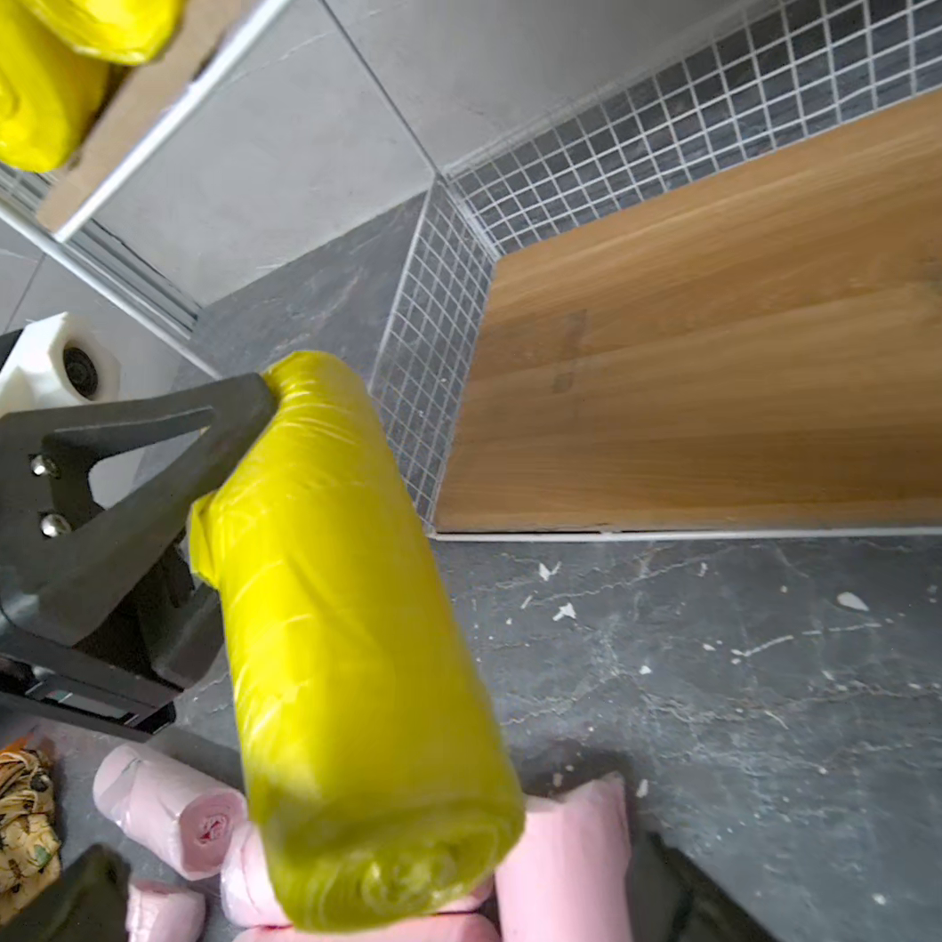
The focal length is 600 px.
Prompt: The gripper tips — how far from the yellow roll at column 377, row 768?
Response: Approximately 1.5 cm

